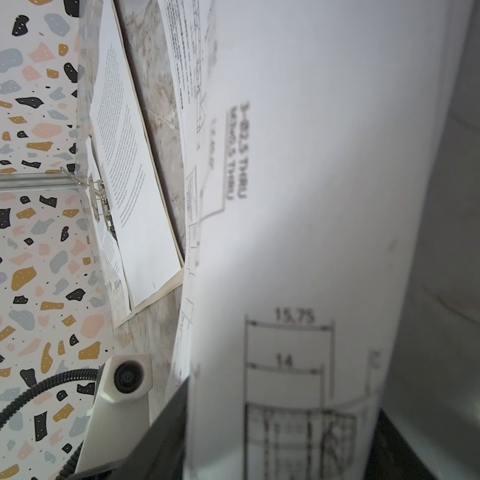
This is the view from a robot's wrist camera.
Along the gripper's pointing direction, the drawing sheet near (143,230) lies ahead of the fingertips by 8 inches.
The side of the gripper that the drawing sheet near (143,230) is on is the left.
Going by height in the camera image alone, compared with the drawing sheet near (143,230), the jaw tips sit lower.
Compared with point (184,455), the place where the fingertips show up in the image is higher.
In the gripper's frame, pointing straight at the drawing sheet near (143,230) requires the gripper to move down.
